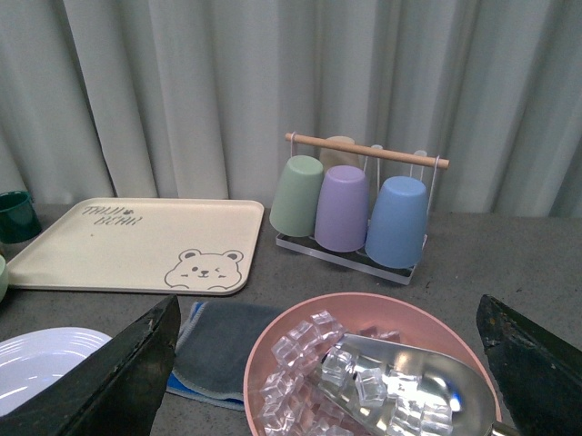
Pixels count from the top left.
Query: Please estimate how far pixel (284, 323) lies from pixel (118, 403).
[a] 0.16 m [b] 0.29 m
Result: [b] 0.29 m
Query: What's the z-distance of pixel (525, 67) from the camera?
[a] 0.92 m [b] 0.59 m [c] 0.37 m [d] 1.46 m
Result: [b] 0.59 m
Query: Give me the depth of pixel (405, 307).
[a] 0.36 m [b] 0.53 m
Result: [a] 0.36 m
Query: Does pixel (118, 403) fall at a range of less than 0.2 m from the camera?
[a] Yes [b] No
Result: [a] Yes
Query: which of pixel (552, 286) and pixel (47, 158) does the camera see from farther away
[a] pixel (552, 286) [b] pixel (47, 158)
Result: [b] pixel (47, 158)
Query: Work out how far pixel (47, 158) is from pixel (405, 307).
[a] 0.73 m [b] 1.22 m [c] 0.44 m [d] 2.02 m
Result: [a] 0.73 m
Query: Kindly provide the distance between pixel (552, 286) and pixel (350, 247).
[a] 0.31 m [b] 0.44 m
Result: [a] 0.31 m
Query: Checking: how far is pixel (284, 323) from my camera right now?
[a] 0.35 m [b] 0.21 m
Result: [a] 0.35 m
